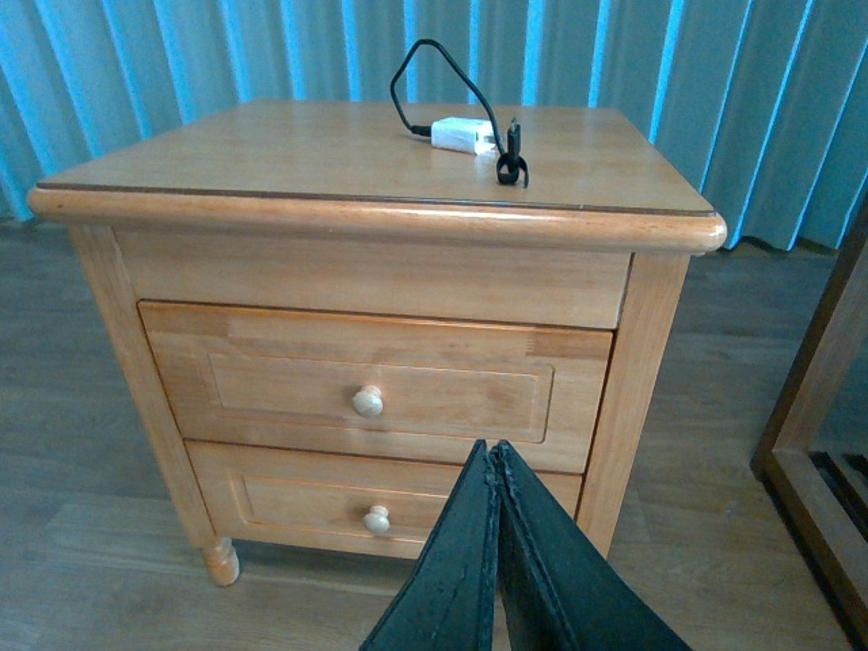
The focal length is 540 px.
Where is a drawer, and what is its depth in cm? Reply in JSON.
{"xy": [273, 379], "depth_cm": 45.4}
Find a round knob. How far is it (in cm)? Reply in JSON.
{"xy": [369, 399], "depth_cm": 43.0}
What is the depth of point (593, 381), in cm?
41.5
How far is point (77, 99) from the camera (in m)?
1.43
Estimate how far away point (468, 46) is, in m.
1.28
